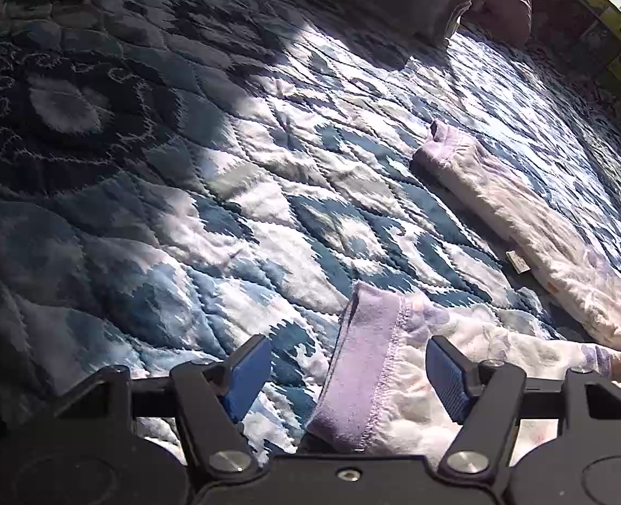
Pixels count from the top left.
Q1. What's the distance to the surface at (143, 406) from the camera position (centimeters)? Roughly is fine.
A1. ~9 cm

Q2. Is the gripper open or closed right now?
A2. It's open.

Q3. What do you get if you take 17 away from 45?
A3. 28

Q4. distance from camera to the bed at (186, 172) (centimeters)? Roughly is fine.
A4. ~22 cm

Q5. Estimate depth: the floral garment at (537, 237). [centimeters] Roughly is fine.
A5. ~31 cm

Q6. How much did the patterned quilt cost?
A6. Can't tell from the photo.

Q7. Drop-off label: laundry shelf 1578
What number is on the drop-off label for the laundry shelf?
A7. 1578

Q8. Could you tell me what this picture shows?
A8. A gripper with blue pads is held over a sunlit quilted surface with a blue and white pattern, where pale fabric items with lilac edges are lying.

